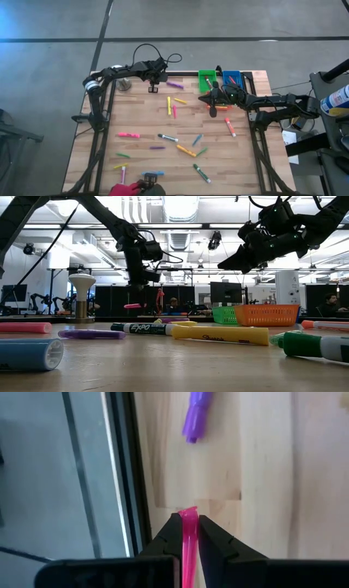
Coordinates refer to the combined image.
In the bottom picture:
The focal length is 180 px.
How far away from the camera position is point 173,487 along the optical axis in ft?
0.58

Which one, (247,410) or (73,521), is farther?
(73,521)

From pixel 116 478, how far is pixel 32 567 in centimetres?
261.1

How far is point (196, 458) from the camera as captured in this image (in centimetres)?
16.0

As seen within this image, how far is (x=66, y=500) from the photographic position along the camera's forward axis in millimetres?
1541

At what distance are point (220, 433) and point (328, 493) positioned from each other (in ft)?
0.30

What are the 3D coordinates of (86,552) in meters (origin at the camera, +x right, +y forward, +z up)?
(-0.809, 1.592, -0.552)

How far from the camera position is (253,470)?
14.4cm

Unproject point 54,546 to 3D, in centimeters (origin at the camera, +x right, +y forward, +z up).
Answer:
(-122.6, 176.8, -55.5)

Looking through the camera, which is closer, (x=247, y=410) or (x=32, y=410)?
(x=247, y=410)

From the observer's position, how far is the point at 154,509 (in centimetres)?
19.0

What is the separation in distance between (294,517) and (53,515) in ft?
6.49

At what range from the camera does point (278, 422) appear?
0.13 meters

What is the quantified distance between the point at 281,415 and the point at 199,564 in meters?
0.15

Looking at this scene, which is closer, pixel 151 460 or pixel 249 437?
pixel 249 437

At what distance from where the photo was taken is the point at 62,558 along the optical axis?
1764 mm

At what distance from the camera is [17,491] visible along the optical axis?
70.78 inches
